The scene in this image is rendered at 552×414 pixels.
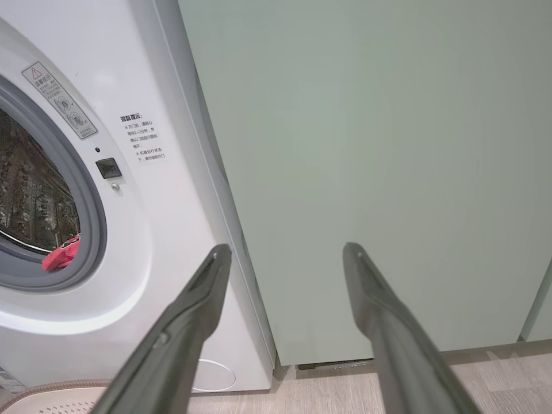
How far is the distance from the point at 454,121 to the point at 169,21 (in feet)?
1.00

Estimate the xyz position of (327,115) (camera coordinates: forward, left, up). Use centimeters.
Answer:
(30.5, -5.5, 9.6)

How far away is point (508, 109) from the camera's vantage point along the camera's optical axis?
29.3 cm

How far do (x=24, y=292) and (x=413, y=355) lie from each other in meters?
0.63

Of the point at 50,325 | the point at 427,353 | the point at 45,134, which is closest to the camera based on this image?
the point at 427,353

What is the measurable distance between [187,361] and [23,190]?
0.63 meters

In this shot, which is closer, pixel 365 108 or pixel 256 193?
pixel 365 108

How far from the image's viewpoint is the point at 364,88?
11.48 inches

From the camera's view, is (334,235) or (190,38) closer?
(190,38)

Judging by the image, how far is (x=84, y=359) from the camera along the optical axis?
0.51 m

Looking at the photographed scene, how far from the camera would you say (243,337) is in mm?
459

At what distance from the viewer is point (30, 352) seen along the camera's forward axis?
0.52 m

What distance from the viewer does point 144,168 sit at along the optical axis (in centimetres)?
32.5

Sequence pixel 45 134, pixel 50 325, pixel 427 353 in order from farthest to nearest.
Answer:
pixel 50 325 → pixel 45 134 → pixel 427 353

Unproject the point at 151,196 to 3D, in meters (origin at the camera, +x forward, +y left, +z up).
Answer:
(0.342, 0.148, 0.012)

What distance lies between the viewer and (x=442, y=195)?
341 millimetres

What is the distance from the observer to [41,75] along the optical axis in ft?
1.00

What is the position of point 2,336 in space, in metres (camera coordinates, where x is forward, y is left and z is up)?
(0.498, 0.510, -0.238)

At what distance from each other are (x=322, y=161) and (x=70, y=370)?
63.6 centimetres

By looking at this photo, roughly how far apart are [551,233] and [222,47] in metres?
0.48

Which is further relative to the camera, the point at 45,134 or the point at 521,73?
the point at 45,134

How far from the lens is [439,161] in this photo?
1.056 ft

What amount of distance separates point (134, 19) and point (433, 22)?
27.1cm
